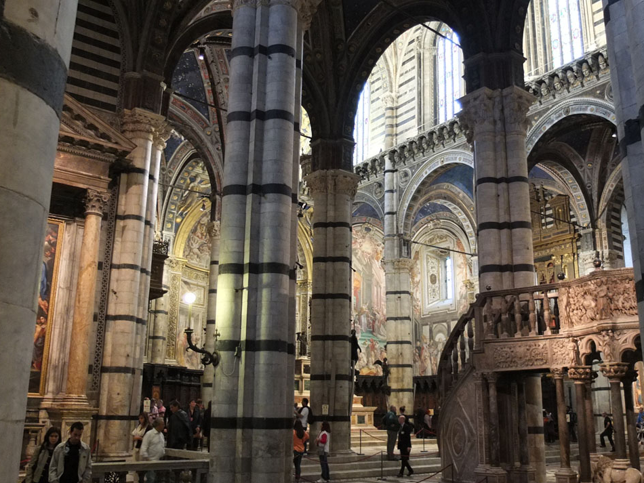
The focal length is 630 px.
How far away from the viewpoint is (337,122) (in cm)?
1651

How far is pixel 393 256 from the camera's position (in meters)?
24.0

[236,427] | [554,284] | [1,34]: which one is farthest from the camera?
[554,284]

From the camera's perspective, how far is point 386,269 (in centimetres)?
2405

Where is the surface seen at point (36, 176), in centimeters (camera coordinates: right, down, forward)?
(-112, -26, 256)

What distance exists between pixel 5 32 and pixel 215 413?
645 cm

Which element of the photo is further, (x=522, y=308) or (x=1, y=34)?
(x=522, y=308)

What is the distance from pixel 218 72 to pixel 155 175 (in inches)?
248

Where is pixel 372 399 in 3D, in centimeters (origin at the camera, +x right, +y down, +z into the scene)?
(205, 641, 2558)

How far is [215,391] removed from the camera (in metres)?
8.34

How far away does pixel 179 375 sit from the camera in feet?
81.6

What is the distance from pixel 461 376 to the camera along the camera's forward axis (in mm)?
11068

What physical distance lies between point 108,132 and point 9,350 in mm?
11028

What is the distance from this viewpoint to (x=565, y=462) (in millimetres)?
9285

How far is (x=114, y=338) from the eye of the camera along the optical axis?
12941 mm

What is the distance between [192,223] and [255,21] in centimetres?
2011

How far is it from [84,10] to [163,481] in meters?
10.5

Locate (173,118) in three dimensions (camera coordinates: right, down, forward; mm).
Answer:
(-4872, -4041, 21206)

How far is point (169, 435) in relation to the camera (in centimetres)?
1064

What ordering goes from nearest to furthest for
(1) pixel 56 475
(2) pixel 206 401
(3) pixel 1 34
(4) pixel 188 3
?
(3) pixel 1 34, (1) pixel 56 475, (4) pixel 188 3, (2) pixel 206 401

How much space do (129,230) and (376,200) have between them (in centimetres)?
1431

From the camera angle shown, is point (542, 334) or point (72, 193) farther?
point (72, 193)
